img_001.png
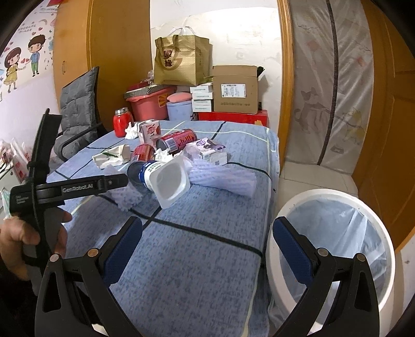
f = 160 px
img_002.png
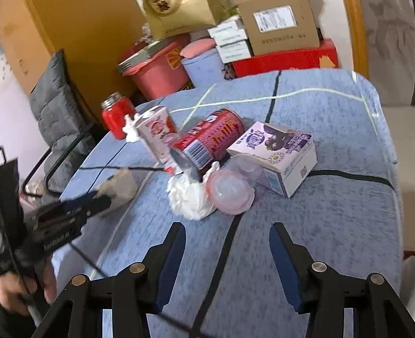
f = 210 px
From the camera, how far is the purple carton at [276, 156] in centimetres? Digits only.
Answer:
16.7
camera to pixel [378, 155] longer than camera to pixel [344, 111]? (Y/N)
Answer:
N.
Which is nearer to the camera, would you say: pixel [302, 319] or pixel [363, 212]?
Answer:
pixel [302, 319]
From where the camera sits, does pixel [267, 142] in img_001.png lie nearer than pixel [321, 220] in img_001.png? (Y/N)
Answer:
N.
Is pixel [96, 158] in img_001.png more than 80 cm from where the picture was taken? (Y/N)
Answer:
N.
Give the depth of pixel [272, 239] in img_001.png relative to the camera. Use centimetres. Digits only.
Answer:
16.6
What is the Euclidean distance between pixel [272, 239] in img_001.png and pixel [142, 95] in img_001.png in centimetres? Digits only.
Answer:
95.9
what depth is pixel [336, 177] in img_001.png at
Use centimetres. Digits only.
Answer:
105.0
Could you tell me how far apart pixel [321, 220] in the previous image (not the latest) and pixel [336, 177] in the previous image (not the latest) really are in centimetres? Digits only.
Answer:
123.8
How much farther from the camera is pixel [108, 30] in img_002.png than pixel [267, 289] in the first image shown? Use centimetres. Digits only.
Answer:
58.5
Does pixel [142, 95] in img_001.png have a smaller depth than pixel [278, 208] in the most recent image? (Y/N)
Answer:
N.
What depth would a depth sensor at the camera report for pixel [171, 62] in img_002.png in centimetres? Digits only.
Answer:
80.3
